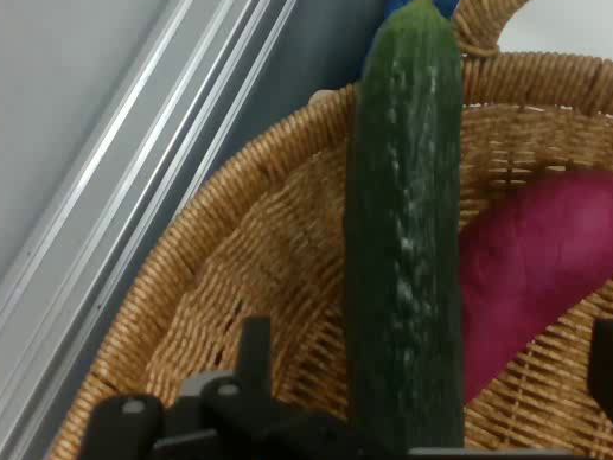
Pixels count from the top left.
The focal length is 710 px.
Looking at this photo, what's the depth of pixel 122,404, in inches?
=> 4.9in.
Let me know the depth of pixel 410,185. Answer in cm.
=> Looks like 22.4cm.
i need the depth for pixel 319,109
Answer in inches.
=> That's 10.5in.
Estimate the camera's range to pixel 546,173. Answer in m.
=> I'd say 0.279m.
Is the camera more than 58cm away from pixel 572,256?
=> no
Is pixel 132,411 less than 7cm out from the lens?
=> no
